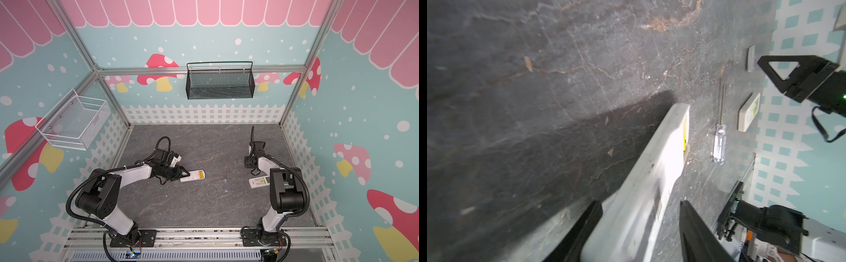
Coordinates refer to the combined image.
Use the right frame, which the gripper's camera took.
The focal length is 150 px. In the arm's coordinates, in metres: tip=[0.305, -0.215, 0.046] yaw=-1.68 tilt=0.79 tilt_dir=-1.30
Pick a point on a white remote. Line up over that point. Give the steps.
White remote: at (663, 163)
Where the gripper would land: (637, 211)
Error right in the picture ≈ 0.022 m
Error up in the picture ≈ 0.026 m
Picture right, in the arm's axes = (cos(yaw), sin(yaw)) = (cos(-1.68), sin(-1.68)) = (-0.109, -0.994)
Picture up, in the arm's axes = (-sin(yaw), cos(yaw)) = (0.994, -0.109)
Move = error right · picture right + error up · picture up = 0.022 · (-0.109, -0.994) + 0.026 · (0.994, -0.109) = (0.023, -0.025) m
New position = tip + move = (0.305, -0.215) + (0.023, -0.025) = (0.328, -0.240) m
Distance to move = √(0.023² + (-0.025)²) = 0.034 m
Lined up before moving (within 0.02 m)? 0.034 ≥ 0.02, so no
